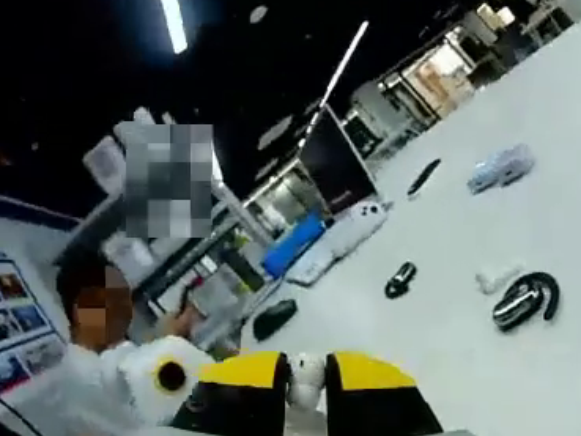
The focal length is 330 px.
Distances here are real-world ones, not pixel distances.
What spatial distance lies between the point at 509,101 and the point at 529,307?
0.611 m

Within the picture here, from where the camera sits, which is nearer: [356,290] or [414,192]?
[356,290]

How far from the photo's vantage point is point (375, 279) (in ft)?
1.303

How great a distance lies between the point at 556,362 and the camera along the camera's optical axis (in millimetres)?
103

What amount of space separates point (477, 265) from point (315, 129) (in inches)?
25.33

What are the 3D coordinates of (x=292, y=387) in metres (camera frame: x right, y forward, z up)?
(0.000, 0.109, -0.061)

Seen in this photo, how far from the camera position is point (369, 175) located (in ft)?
2.240

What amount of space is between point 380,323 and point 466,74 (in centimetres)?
590.3

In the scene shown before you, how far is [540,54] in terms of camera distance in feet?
2.109

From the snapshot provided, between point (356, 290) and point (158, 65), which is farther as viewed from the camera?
point (158, 65)

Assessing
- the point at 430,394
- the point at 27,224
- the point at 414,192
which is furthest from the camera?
the point at 27,224

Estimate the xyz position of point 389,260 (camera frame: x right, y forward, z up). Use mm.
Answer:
(127, 415, -56)

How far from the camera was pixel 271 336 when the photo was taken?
538 millimetres

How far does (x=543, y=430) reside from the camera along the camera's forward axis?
8.1 centimetres

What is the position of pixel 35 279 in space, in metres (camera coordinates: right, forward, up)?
(-1.738, 1.749, -0.447)

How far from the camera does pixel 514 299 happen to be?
15.2 centimetres

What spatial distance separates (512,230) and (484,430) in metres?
0.172

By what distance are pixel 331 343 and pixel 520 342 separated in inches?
8.82

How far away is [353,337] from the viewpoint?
30.7 cm

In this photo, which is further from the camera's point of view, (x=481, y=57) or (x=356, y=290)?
(x=481, y=57)

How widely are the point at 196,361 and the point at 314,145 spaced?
28.56 inches

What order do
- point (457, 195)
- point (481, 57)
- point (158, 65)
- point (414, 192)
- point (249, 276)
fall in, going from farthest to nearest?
point (481, 57) → point (158, 65) → point (249, 276) → point (414, 192) → point (457, 195)

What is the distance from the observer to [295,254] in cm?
118.2
